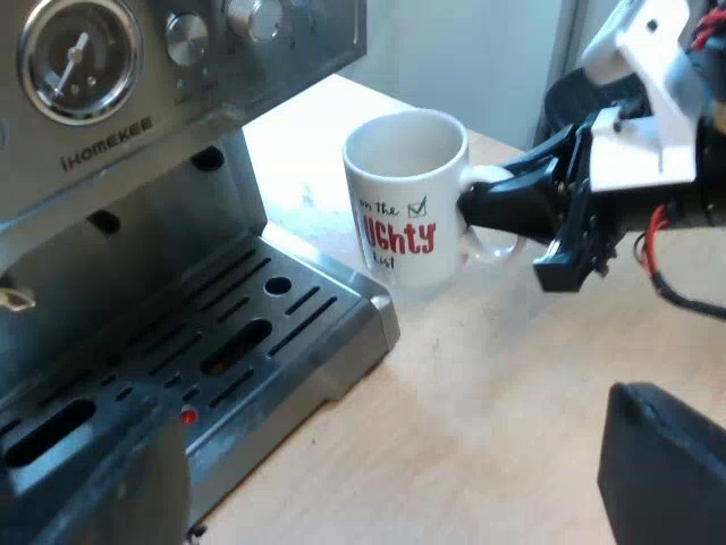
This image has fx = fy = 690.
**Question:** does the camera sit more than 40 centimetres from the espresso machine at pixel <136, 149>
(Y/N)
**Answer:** N

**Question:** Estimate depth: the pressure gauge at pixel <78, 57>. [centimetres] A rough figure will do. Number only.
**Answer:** 23

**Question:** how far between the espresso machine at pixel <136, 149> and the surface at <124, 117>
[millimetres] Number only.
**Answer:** 15

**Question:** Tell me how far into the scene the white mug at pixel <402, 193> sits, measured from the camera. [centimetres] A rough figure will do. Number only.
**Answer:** 41

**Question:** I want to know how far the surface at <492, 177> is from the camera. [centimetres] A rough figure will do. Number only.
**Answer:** 41

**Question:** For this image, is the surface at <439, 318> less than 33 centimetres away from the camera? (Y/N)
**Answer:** N

